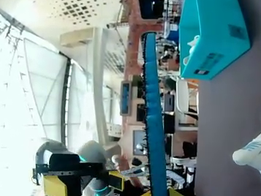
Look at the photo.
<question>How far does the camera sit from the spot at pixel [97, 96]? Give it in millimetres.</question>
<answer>Roughly 7661 mm</answer>
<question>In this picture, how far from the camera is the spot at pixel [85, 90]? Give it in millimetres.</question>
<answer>Roughly 8133 mm</answer>
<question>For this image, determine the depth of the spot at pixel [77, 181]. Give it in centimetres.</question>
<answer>Roughly 23.4 cm</answer>
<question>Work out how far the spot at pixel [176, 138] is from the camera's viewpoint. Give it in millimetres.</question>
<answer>Roughly 2410 mm</answer>
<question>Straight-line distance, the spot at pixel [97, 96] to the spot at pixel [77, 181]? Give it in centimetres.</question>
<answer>Roughly 759.3 cm</answer>
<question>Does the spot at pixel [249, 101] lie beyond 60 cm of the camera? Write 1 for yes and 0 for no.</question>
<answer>0</answer>
